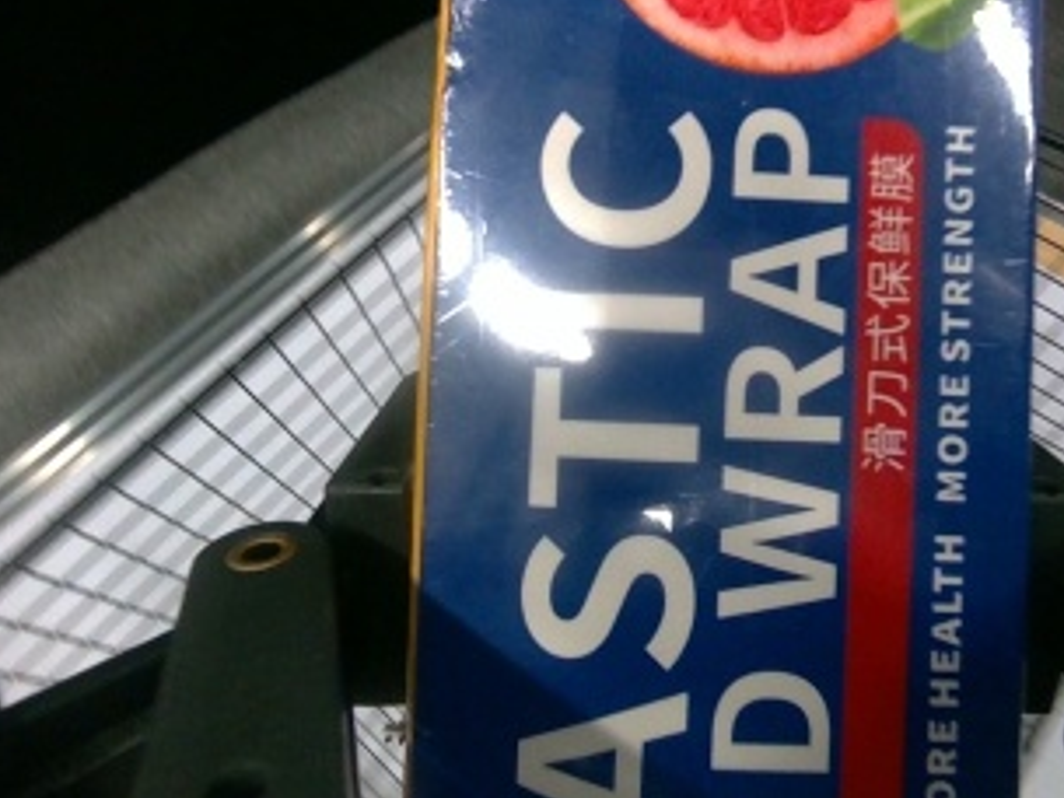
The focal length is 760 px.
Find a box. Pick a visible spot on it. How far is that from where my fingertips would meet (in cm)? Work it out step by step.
Where the fingertips would meet: pixel (657, 425), depth ≈ 11.2 cm
Box: pixel (733, 397), depth ≈ 5.7 cm
Forward = object depth - fingertip depth = 5.7 - 11.2 = -5.5 cm
Right of the fingertips ≈ 0.1 cm
Down from the fingertips ≈ -0.5 cm
Distance = √(forward² + right² + down²) = √((-5.5)² + 0.1² + (-0.5)²) = 5.5 cm
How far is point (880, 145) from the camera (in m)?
0.06
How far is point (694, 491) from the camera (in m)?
0.06
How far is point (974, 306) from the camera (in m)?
0.06
